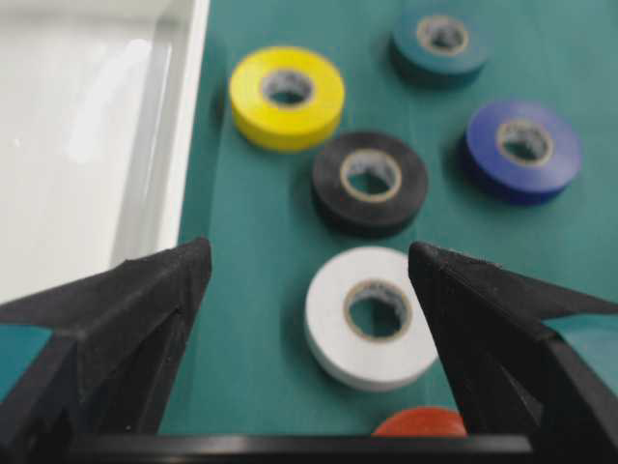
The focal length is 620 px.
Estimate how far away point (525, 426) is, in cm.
11.7
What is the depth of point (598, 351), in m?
0.09
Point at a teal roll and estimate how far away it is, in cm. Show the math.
Location: (440, 50)
Edge pixels: (392, 44), (486, 44)
Span in pixels = 486 − 392 = 94 px
Real span ≈ 6.8 cm
Depth = focal length × real span / span in pixels = 620 × 6.8 / 94 = 44.9 cm
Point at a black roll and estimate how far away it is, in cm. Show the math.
Location: (380, 215)
Edge pixels: (312, 184), (427, 184)
Span in pixels = 427 − 312 = 115 px
Real span ≈ 7.0 cm
Depth = focal length × real span / span in pixels = 620 × 7.0 / 115 = 37.7 cm
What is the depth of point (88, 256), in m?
0.34
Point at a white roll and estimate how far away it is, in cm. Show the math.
Location: (370, 362)
Edge pixels: (342, 252), (386, 389)
Span in pixels = √((386 − 342)² + (389 − 252)²) = 144 px
Real span ≈ 7.7 cm
Depth = focal length × real span / span in pixels = 620 × 7.7 / 144 = 33.2 cm
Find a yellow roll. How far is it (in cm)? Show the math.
Location: (273, 72)
Edge pixels: (231, 99), (344, 99)
Span in pixels = 344 − 231 = 113 px
Real span ≈ 7.3 cm
Depth = focal length × real span / span in pixels = 620 × 7.3 / 113 = 40.1 cm
